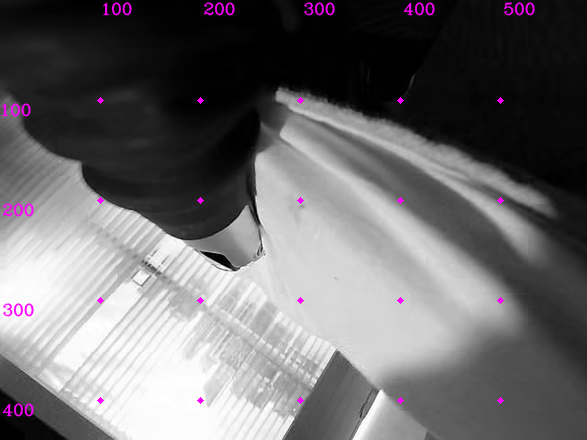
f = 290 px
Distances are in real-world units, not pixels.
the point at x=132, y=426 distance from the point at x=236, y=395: 0.407 metres
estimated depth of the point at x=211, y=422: 1.174 metres
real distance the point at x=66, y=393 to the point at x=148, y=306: 0.431 metres
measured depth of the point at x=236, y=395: 1.204 metres
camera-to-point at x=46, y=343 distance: 1.131 metres
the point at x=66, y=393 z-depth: 1.117 metres
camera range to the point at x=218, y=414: 1.183 metres
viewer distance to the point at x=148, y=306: 1.202 metres
